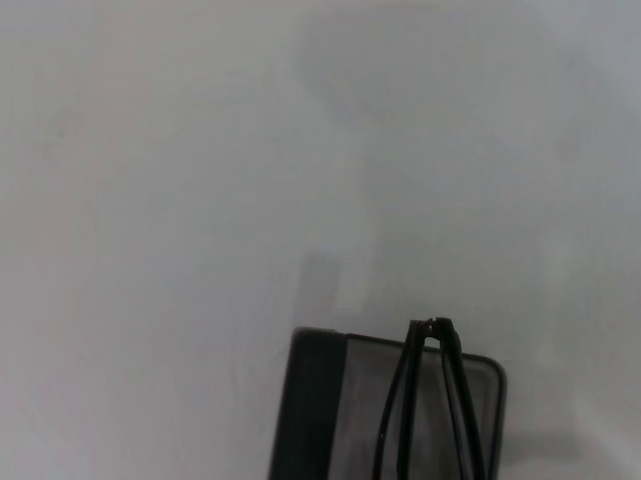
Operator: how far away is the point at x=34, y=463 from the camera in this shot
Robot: 32.1 cm.
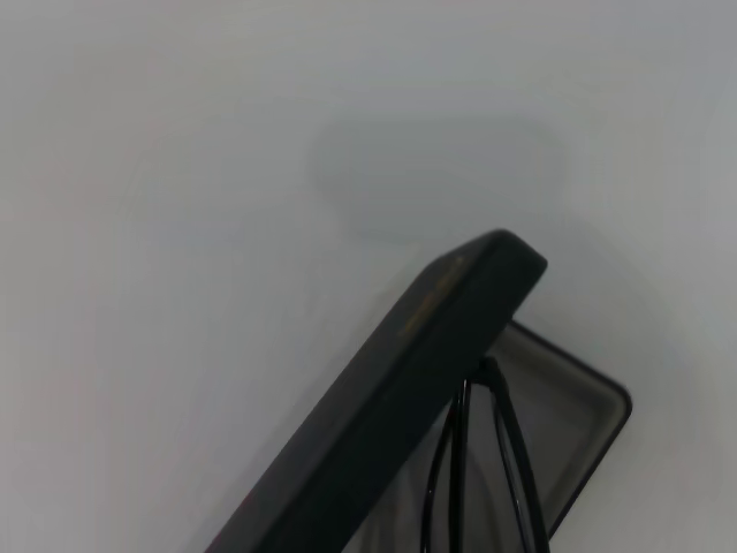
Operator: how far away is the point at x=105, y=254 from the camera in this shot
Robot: 29.1 cm.
